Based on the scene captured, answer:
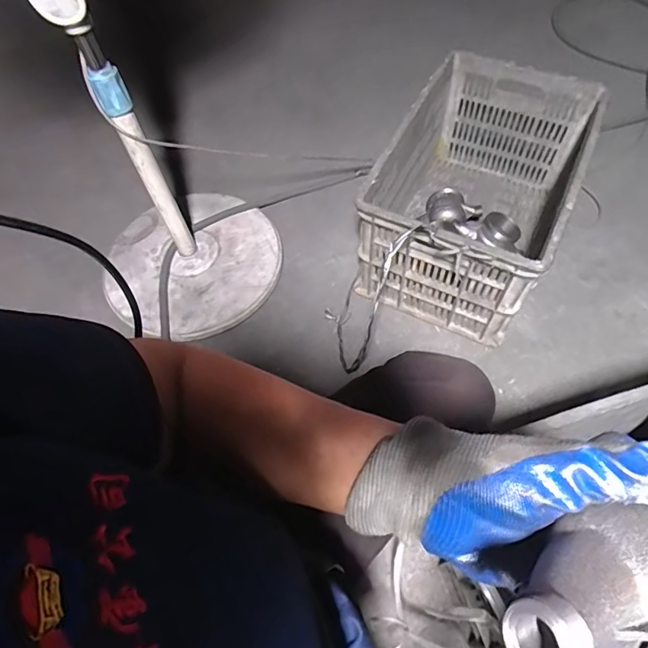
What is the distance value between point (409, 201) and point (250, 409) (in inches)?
34.53

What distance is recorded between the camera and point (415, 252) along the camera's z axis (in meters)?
0.80

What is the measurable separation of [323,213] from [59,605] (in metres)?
1.02

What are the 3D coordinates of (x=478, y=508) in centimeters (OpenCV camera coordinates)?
(7.1, 8.5, 22.0)

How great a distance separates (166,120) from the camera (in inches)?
47.24

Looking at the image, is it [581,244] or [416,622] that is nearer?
[416,622]

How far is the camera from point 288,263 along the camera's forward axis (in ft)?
3.39

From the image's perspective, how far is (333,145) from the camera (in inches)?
56.10

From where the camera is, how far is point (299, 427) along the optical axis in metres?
0.27

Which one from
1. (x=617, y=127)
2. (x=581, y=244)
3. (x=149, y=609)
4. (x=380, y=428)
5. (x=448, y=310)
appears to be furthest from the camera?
(x=617, y=127)

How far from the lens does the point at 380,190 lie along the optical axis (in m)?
0.83

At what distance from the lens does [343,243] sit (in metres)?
1.03

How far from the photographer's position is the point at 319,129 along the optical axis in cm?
140.4

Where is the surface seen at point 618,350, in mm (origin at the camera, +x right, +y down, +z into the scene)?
(554, 49, 900)

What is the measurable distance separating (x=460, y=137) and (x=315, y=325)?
1.778 feet

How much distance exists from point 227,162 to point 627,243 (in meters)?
0.91

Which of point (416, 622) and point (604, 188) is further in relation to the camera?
point (604, 188)

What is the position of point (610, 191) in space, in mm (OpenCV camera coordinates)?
(628, -290, 1049)

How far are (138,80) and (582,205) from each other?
101.9 cm

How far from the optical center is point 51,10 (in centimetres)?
56.9

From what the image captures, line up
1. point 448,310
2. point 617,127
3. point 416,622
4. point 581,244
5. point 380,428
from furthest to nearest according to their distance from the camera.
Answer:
1. point 617,127
2. point 581,244
3. point 448,310
4. point 416,622
5. point 380,428

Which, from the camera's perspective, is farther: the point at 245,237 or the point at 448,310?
the point at 245,237

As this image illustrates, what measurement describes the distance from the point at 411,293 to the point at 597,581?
2.454ft
